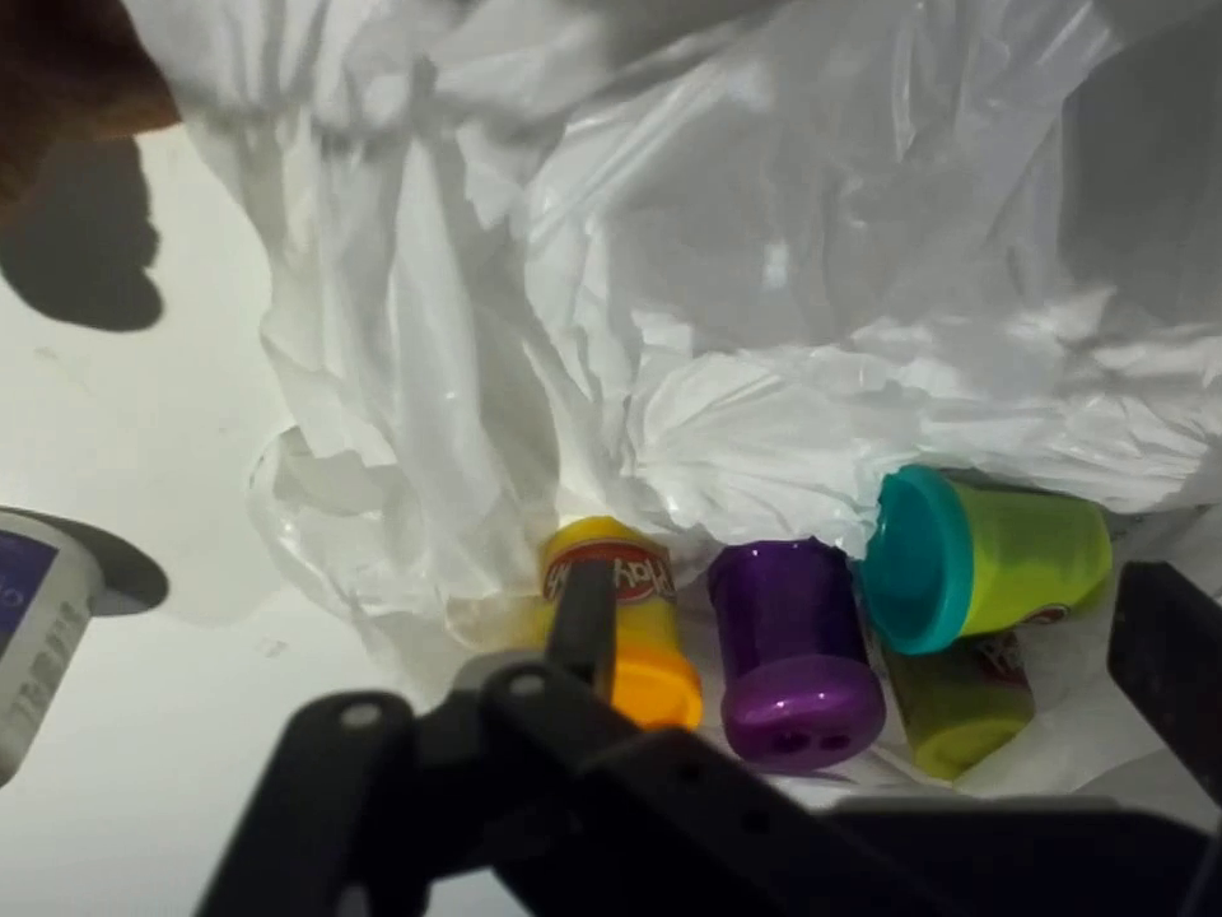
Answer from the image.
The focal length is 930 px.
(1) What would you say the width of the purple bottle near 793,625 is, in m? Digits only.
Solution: 0.041
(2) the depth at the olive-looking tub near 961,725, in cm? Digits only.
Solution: 25.6
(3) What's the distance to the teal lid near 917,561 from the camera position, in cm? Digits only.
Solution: 24.7
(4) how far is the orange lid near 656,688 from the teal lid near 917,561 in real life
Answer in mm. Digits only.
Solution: 76
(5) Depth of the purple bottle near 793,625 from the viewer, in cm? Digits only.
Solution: 25.6
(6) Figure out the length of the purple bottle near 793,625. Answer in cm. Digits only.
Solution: 6.6
